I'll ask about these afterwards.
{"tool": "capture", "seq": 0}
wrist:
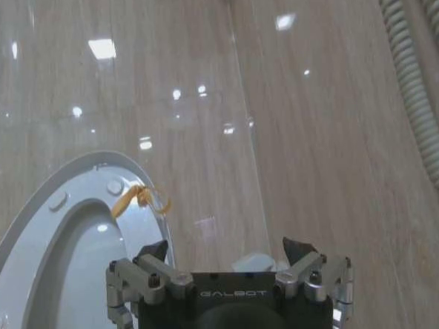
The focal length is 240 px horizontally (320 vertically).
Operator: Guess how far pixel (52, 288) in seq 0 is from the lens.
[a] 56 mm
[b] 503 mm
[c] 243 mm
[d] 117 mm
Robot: [b] 503 mm
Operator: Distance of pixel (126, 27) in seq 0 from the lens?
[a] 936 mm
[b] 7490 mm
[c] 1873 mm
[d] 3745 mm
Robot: [a] 936 mm
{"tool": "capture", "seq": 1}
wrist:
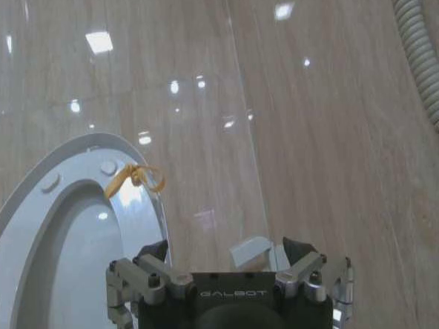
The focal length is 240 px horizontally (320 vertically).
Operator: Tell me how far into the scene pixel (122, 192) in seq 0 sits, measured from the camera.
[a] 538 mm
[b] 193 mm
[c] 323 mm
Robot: [a] 538 mm
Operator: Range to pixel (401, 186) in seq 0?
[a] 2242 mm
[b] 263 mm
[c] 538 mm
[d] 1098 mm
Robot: [b] 263 mm
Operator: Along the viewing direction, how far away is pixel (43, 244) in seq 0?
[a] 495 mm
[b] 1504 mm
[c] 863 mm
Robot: [a] 495 mm
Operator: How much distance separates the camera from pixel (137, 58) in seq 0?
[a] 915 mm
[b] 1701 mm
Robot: [a] 915 mm
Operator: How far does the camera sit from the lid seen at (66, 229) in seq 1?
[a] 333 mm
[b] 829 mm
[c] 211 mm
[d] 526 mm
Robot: [d] 526 mm
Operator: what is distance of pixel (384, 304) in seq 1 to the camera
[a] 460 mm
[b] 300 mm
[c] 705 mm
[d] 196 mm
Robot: [b] 300 mm
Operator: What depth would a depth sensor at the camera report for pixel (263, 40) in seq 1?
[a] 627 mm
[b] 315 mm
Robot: [a] 627 mm
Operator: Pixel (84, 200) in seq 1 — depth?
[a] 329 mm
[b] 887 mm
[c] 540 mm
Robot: [c] 540 mm
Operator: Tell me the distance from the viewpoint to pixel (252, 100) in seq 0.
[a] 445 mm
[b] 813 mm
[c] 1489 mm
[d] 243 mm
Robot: [b] 813 mm
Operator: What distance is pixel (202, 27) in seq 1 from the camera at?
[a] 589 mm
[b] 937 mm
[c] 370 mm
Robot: [b] 937 mm
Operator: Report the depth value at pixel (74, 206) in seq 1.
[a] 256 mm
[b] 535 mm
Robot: [b] 535 mm
